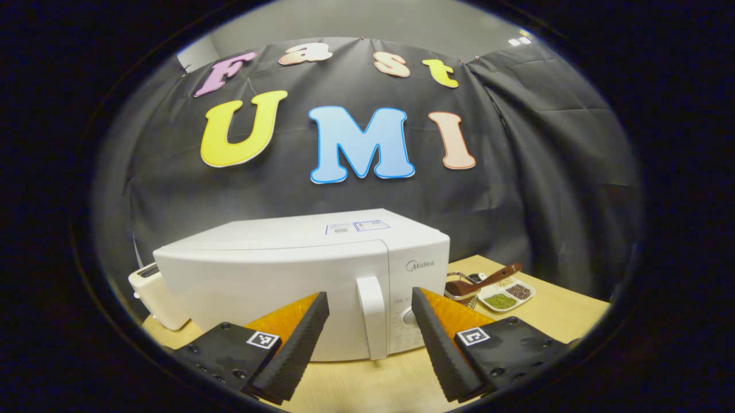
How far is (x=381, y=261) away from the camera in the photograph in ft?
0.57

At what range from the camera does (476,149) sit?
70.2cm

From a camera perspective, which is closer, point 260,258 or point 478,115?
point 260,258

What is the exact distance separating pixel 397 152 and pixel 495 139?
637mm

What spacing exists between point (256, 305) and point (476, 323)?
0.715 ft

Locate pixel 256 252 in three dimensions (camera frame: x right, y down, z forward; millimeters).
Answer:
(-118, 52, 166)

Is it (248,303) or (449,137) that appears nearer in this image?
(248,303)

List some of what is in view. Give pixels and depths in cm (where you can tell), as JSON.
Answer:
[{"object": "microwave", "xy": [298, 276], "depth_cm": 16.2}, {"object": "toaster", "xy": [153, 296]}, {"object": "scoop", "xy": [480, 281]}]

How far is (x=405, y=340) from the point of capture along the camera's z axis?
0.21 m

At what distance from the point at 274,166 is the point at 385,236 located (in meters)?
0.48

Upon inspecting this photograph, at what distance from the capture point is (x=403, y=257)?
0.587ft

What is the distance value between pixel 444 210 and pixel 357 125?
18.55 inches

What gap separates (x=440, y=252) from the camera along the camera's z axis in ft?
0.62

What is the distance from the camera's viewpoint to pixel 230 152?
1.495ft

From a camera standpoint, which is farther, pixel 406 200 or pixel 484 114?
pixel 484 114

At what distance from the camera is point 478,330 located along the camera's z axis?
6.2 centimetres

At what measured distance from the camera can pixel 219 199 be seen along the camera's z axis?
1.489 ft

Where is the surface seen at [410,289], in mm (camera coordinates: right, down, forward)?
(50, 105, 189)
